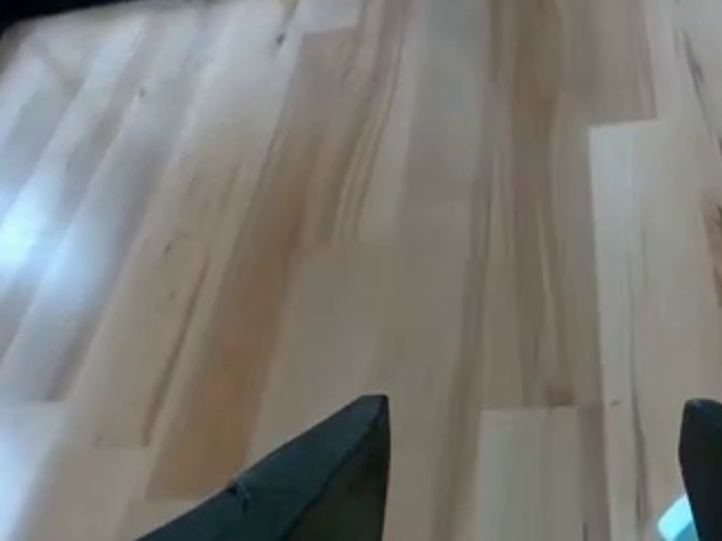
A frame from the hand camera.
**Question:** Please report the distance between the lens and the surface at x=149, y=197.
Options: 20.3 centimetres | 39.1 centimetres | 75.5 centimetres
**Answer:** 39.1 centimetres

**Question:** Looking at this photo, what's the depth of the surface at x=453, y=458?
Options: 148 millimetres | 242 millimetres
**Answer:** 242 millimetres

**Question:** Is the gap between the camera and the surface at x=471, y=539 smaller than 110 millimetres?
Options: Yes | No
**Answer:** No

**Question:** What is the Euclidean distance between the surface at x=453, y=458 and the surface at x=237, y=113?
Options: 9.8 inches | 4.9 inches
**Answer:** 9.8 inches

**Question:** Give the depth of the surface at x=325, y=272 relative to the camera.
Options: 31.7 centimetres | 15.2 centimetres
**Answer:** 31.7 centimetres

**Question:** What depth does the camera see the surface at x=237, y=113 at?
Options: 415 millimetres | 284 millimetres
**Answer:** 415 millimetres

